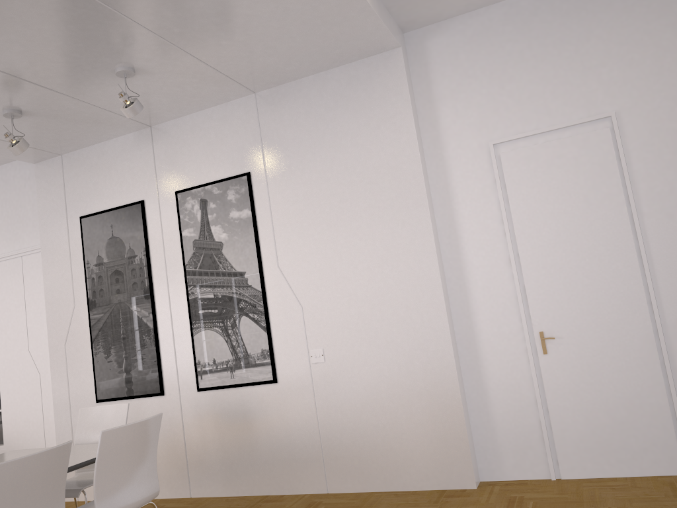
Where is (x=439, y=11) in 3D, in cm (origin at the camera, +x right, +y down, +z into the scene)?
(77, -175, 447)

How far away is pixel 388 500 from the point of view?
4.16 meters

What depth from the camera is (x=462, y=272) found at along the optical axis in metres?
4.43

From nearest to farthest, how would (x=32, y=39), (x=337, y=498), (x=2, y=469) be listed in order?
(x=2, y=469) → (x=32, y=39) → (x=337, y=498)

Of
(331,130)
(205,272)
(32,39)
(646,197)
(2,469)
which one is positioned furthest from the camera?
(205,272)

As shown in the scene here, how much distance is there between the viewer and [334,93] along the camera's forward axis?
15.6 feet

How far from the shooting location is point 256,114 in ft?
16.5

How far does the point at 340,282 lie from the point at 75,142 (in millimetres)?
2970

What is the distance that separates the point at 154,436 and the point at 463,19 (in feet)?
12.1

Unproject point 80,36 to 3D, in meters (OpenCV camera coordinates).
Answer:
(-1.65, -1.31, 3.75)

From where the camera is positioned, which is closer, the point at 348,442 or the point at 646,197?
the point at 646,197

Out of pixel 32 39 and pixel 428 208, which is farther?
pixel 428 208

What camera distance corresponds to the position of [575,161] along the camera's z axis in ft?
13.6

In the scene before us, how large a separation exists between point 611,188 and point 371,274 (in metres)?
1.81

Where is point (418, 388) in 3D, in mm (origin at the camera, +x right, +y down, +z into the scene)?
(589, 1086, 4335)

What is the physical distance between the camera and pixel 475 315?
437 centimetres

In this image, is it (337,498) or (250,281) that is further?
(250,281)

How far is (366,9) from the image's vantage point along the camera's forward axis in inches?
155

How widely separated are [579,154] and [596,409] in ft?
5.81

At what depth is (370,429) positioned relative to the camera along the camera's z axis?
4.45 metres

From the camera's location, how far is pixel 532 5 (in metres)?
4.37

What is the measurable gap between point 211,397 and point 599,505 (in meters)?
3.06

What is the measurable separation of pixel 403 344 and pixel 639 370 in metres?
1.60
